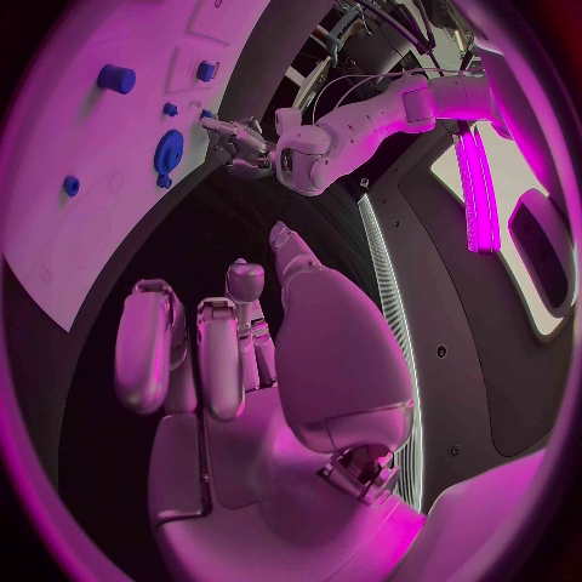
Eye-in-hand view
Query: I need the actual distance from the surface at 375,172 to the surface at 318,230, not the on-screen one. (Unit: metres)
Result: Approximately 2.00 m.
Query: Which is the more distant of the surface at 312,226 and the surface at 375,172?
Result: The surface at 375,172.
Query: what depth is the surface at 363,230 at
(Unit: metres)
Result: Approximately 2.22 m.
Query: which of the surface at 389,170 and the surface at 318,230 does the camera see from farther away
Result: The surface at 389,170.
